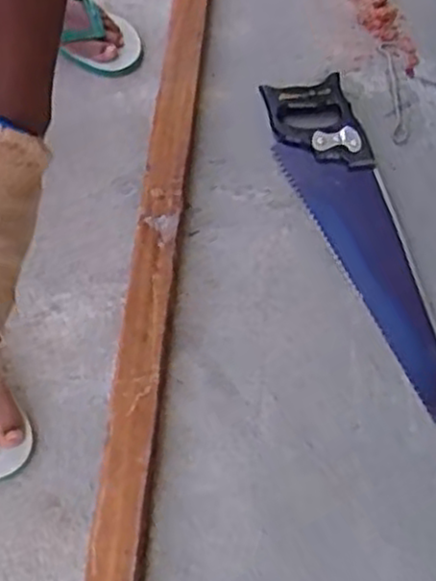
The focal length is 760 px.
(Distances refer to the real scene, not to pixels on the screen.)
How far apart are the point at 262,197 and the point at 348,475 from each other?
0.413 metres

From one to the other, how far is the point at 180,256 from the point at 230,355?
0.516 feet

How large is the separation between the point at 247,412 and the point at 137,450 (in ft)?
0.466

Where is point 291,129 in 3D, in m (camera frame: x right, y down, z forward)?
(0.108, -0.238, 1.109)

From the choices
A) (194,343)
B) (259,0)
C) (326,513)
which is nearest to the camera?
(326,513)

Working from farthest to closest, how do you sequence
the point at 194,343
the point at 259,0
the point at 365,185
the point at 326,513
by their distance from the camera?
the point at 259,0 → the point at 365,185 → the point at 194,343 → the point at 326,513

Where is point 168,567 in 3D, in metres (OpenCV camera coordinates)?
(-0.054, 0.301, 0.834)

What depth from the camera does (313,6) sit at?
1264 millimetres

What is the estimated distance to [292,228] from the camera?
3.458 feet

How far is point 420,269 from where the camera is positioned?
1.002 metres

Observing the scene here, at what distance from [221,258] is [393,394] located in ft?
0.932

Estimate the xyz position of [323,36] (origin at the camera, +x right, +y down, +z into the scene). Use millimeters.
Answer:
(173, -418, 1231)

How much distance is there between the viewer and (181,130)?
1083 millimetres

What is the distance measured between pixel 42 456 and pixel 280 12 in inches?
31.97

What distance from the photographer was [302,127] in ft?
3.633

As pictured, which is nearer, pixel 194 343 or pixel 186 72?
pixel 194 343

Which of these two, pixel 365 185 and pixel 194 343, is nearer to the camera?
pixel 194 343

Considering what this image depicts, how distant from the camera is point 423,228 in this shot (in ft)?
3.371

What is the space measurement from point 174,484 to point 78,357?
210 mm

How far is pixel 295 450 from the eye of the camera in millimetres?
890

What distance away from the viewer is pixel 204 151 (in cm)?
111.8

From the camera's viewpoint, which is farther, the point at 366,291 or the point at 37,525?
the point at 366,291

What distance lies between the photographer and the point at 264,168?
3.590ft
